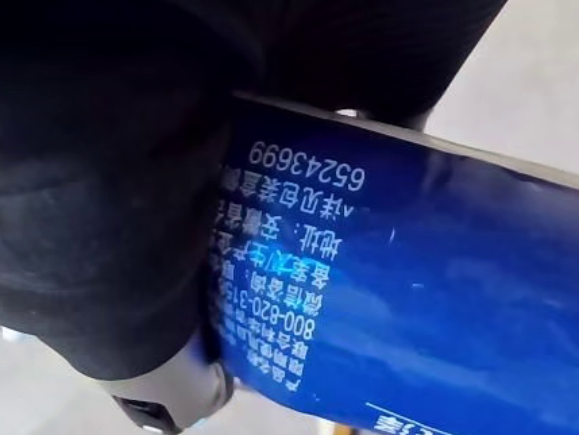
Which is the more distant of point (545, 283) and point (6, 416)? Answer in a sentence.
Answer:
Point (6, 416) is deeper.
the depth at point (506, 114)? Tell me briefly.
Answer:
Maybe 34.3 centimeters.
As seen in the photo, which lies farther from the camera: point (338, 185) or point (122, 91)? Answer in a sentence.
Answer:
I think point (338, 185).
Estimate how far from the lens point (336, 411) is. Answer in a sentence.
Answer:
It's 7.1 centimeters away.
